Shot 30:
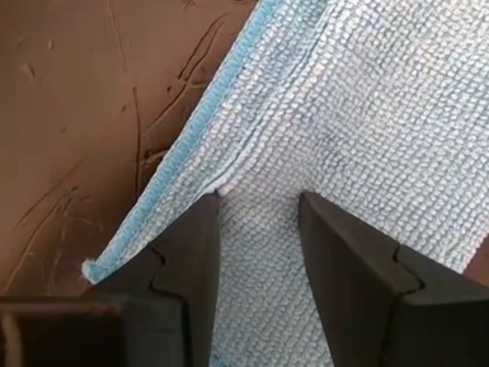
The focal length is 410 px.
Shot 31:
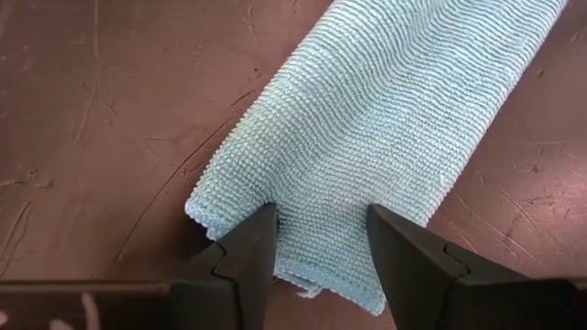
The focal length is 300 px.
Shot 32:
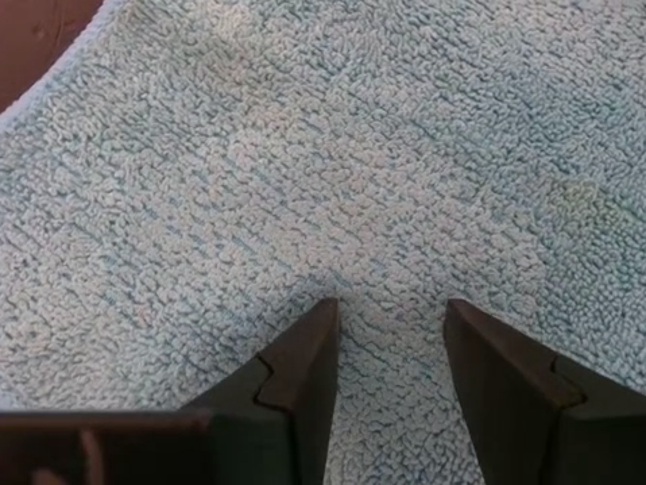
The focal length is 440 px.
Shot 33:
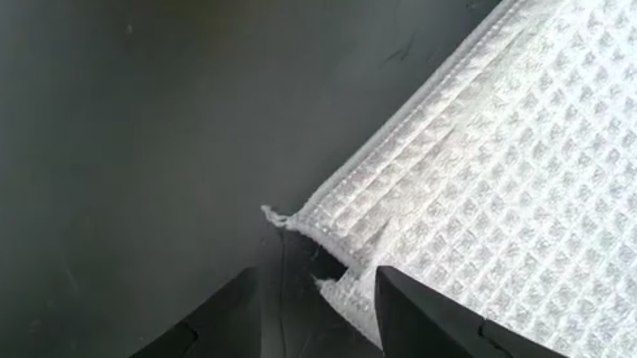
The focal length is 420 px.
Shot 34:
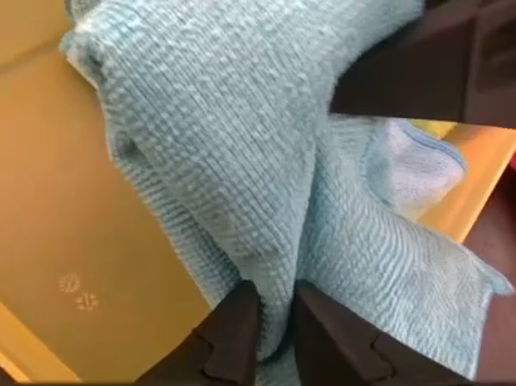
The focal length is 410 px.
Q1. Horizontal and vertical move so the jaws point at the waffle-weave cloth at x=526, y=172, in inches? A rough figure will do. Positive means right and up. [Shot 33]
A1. 3, 1

